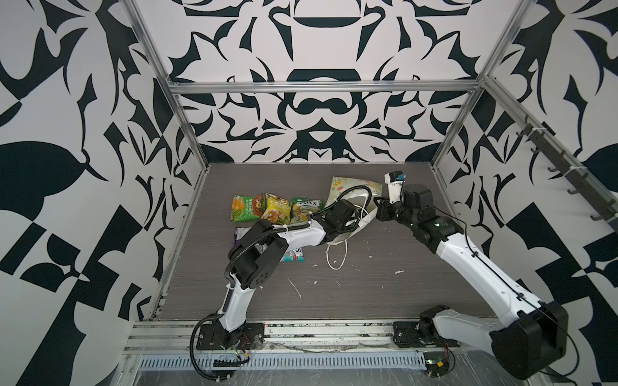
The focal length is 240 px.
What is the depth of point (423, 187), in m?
0.596
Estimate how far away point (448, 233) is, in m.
0.542
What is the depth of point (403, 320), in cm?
78.8
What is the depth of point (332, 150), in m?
1.230
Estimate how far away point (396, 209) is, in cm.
68.3
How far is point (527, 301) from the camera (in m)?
0.420
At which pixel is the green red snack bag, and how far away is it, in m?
(244, 208), 1.021 m
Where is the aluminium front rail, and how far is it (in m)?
(473, 336), 0.523 m
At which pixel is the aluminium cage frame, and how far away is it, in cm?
(583, 187), 55.8 cm
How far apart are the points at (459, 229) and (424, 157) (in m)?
0.783
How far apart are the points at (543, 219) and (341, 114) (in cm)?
77.4
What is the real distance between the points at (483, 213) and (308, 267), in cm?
70.6
